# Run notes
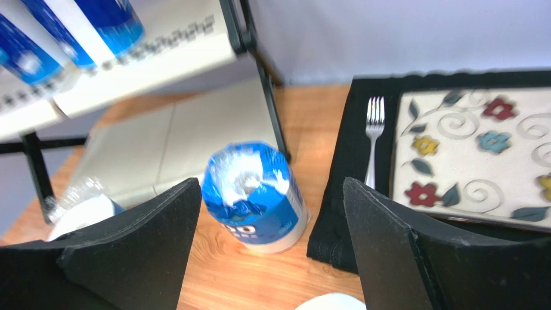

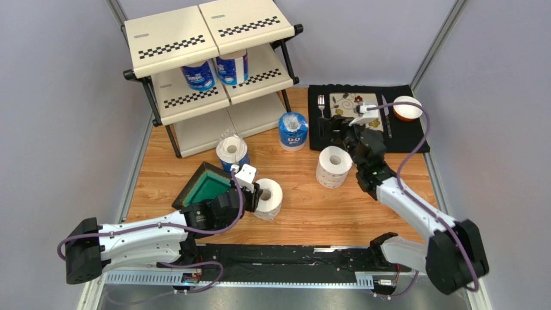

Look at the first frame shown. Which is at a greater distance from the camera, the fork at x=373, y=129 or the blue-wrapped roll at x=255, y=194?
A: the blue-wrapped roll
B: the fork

B

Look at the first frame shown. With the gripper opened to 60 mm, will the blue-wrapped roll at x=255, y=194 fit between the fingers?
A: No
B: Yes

A

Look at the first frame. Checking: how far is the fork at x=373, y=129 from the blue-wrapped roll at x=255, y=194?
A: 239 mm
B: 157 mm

A

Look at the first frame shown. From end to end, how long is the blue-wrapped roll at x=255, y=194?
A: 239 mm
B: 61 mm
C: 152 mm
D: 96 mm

C

